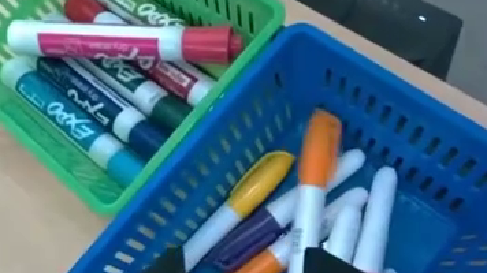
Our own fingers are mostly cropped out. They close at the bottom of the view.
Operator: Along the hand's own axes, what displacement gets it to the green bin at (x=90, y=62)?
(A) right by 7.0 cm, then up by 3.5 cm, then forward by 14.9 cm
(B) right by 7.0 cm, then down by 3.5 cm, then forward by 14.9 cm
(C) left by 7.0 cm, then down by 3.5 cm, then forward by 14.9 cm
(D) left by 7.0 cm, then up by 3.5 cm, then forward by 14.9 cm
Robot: D
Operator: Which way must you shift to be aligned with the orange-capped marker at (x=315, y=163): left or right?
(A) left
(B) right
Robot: B
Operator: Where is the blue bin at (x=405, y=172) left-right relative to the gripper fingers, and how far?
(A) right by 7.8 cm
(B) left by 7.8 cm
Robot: A
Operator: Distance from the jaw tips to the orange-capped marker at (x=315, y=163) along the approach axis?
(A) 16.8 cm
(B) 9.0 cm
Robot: B
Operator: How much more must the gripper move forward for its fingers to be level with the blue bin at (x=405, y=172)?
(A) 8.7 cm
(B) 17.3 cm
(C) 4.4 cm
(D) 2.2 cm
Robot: A
